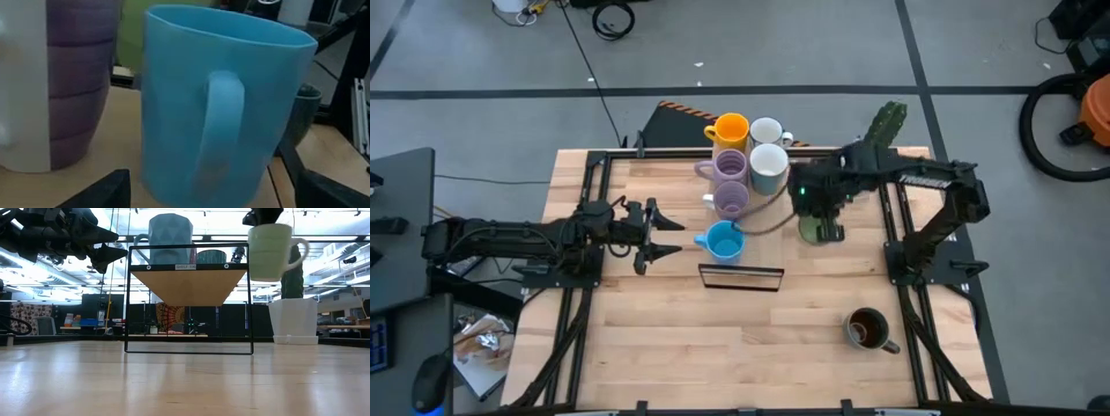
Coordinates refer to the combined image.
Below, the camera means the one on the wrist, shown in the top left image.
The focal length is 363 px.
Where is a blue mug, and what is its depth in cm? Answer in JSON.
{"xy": [217, 105], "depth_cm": 13.8}
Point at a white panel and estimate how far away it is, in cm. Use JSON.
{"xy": [23, 63], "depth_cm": 16.3}
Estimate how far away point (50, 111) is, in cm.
18.0
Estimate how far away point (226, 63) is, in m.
0.153
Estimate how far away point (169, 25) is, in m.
0.158
